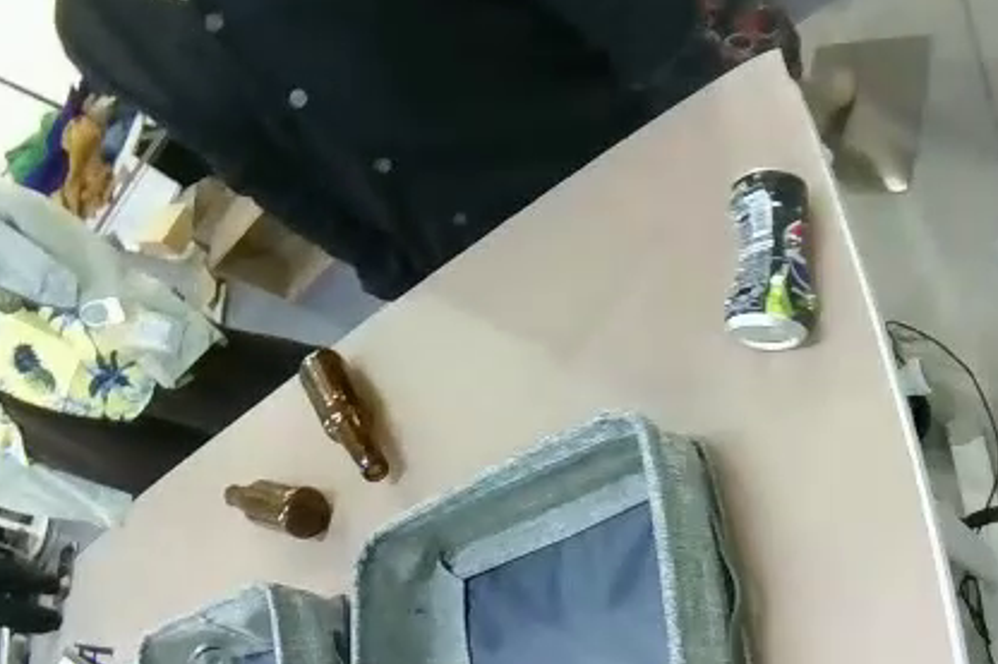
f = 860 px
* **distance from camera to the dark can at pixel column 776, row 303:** 49.8 centimeters
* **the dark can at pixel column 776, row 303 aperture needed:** 4.5 centimeters
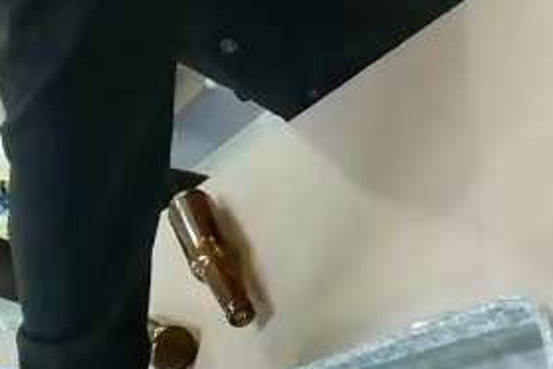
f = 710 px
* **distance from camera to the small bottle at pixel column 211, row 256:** 70.4 centimeters
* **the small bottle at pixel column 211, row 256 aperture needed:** 4.8 centimeters
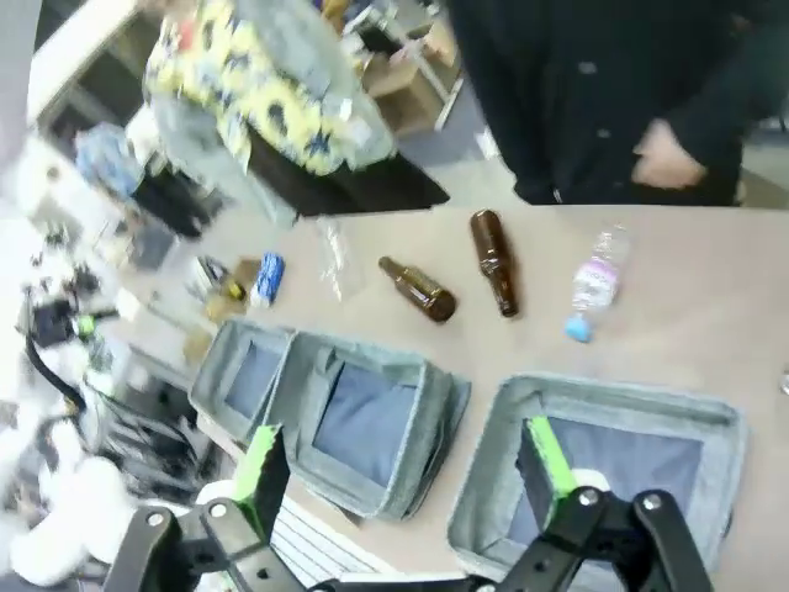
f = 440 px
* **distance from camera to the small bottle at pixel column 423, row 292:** 69.6 centimeters
